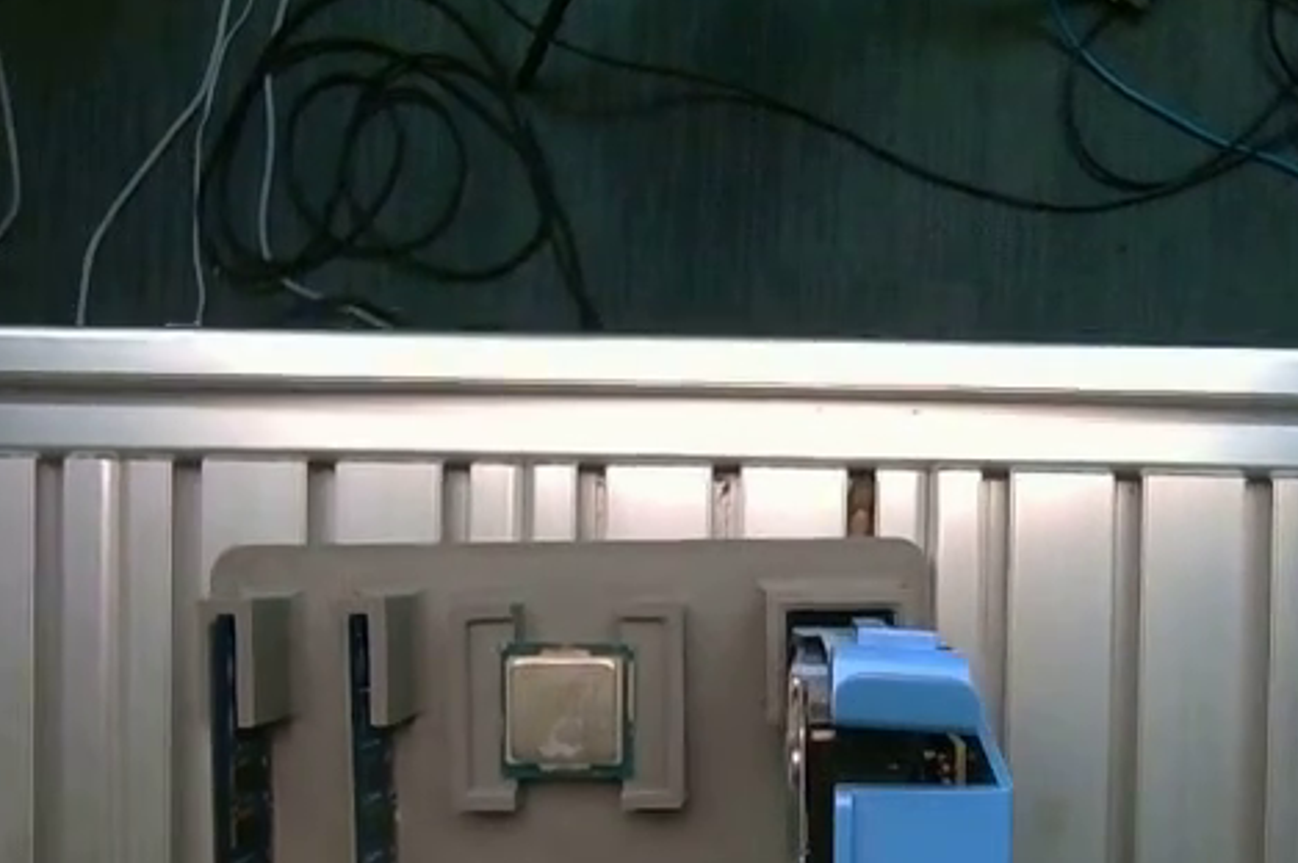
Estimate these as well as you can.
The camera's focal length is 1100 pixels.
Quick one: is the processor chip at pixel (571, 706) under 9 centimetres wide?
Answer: Yes.
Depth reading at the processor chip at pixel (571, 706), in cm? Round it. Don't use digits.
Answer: Thirty-one centimetres.
